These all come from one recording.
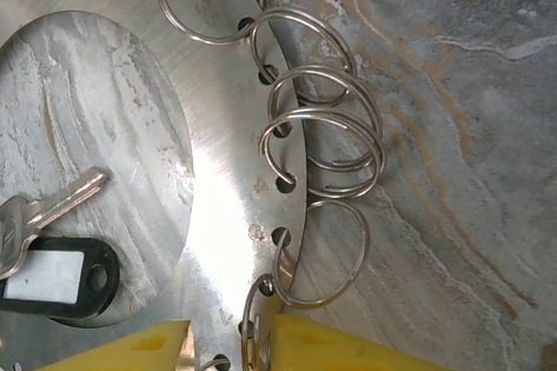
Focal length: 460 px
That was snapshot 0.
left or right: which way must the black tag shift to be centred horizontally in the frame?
right

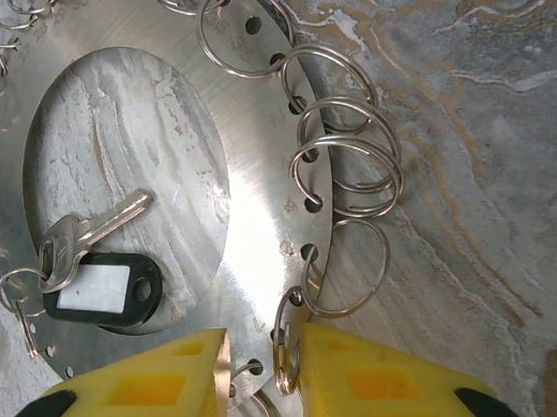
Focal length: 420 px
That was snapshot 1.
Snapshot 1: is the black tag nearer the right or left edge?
left

